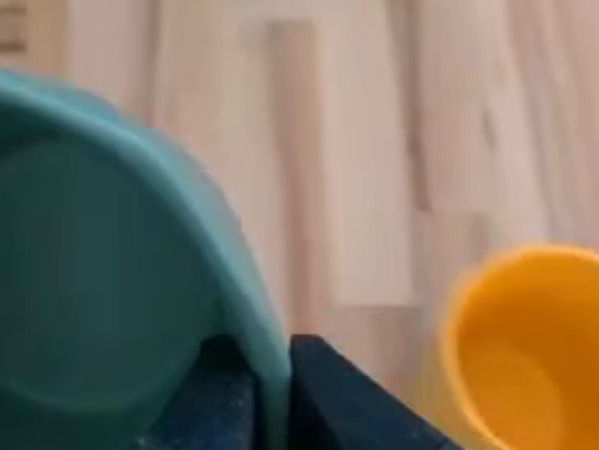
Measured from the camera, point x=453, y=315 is 32.0 centimetres away.
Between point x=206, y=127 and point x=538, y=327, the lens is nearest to point x=538, y=327.
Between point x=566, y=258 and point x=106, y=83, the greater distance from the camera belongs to point x=106, y=83.
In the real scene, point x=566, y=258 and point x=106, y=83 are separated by 26.4 centimetres, point to point.
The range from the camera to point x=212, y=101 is 46.5 centimetres.
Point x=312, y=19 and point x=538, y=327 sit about 22.3 centimetres from each other.
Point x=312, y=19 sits 49.5 centimetres from the camera.
